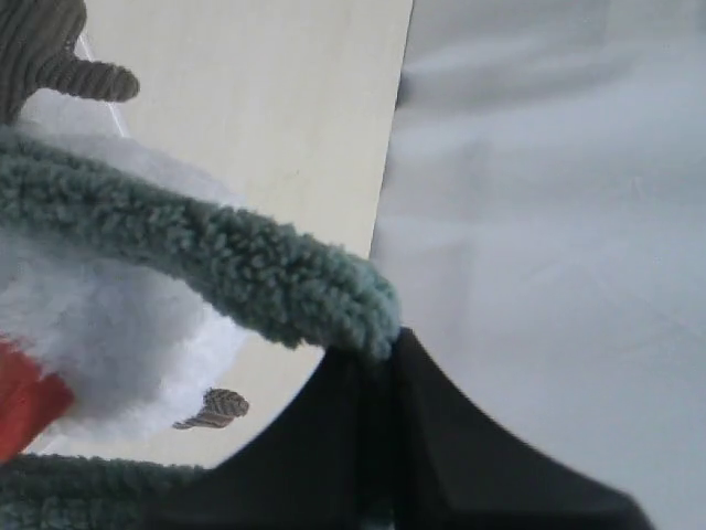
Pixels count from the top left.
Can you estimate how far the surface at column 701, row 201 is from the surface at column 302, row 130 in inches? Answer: My estimate is 14.0 in.
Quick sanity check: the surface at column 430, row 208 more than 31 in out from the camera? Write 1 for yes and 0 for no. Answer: 0
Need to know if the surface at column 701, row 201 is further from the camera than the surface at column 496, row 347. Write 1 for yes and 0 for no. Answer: 0
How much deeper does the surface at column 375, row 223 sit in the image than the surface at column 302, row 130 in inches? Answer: 5.4 in farther.
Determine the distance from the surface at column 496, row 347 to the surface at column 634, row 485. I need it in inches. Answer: Close to 6.3 in.
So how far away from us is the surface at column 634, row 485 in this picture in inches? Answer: The camera is 17.9 in from the surface at column 634, row 485.
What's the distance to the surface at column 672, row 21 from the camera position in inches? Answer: Roughly 19.7 in from the viewpoint.
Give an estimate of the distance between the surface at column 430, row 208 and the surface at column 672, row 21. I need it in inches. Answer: About 11.2 in.
